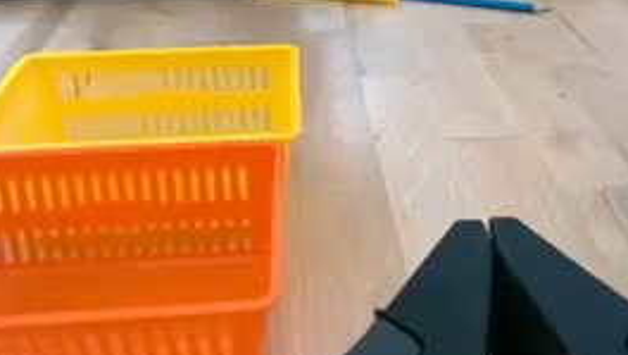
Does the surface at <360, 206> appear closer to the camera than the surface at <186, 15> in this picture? yes
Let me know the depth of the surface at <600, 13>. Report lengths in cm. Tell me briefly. It's about 64 cm away.
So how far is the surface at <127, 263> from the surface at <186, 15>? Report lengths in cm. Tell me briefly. Straight line: 34 cm.
